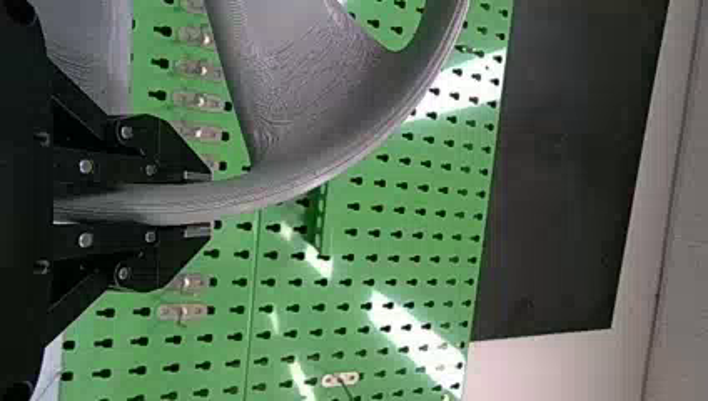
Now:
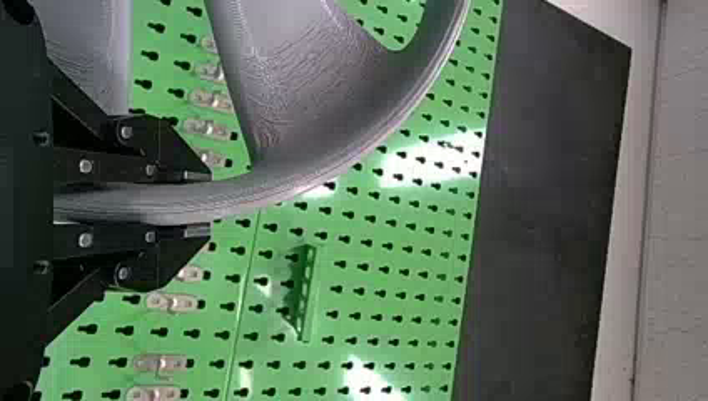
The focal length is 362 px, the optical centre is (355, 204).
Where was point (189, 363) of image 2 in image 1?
[212, 282]
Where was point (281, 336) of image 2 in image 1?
[301, 255]
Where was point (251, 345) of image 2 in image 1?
[272, 266]
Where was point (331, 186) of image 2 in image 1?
hidden
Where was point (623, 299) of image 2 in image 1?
[653, 216]
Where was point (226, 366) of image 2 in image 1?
[249, 284]
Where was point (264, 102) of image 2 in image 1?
moved
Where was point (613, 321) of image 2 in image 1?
[641, 238]
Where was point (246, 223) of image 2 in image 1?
hidden
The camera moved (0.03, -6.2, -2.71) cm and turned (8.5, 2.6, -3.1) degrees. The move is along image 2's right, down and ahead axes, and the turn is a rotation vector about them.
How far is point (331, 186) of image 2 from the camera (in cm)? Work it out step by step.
Match in image 1: hidden, so can't triangulate
Depth by eye ≈ 72.3 cm
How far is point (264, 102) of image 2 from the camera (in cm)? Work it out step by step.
Match in image 1: it moved, so can't triangulate
Depth by eye ≈ 15.0 cm
